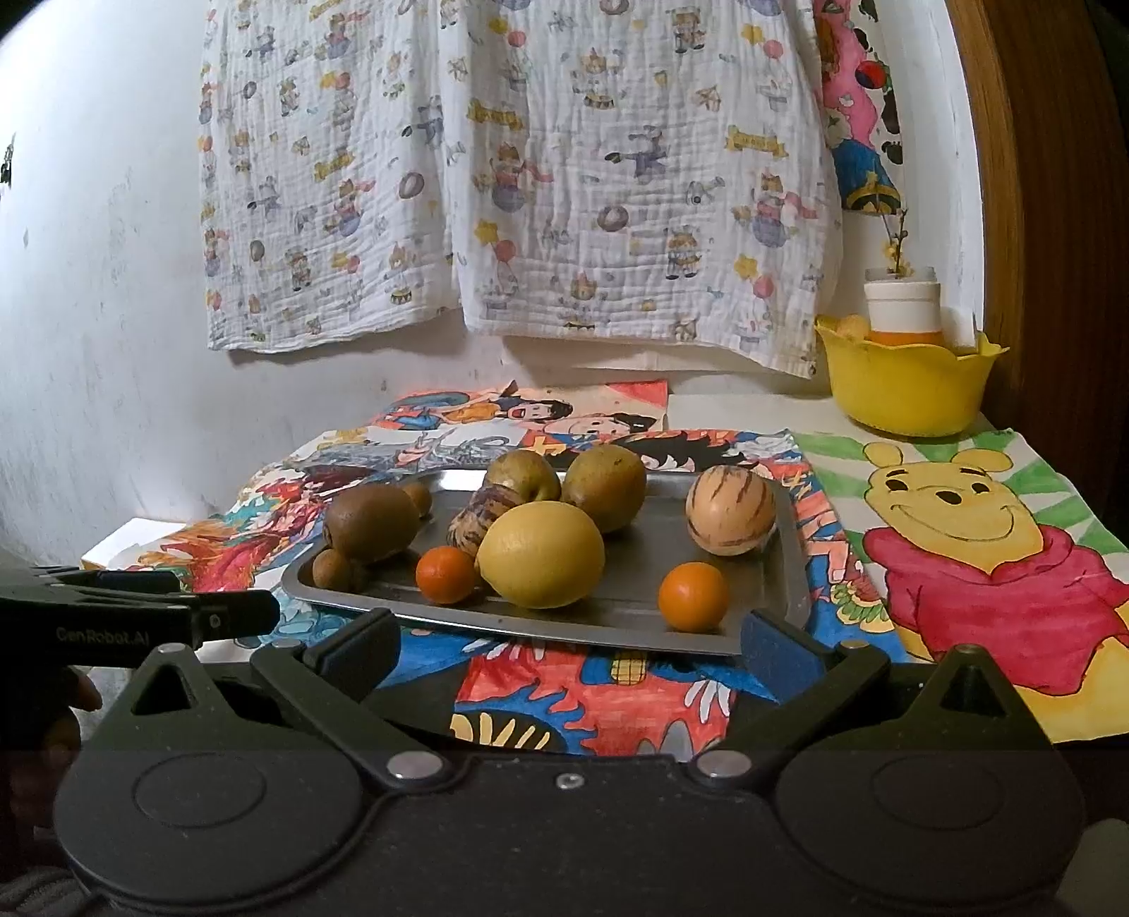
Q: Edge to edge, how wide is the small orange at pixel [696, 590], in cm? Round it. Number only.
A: 3
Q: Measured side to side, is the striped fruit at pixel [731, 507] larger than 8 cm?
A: nope
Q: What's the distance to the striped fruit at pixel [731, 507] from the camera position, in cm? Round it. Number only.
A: 28
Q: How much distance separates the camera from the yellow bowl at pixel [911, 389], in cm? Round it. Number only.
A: 40
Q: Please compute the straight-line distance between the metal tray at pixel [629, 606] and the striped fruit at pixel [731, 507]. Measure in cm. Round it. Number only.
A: 8
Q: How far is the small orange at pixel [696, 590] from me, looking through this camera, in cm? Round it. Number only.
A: 23
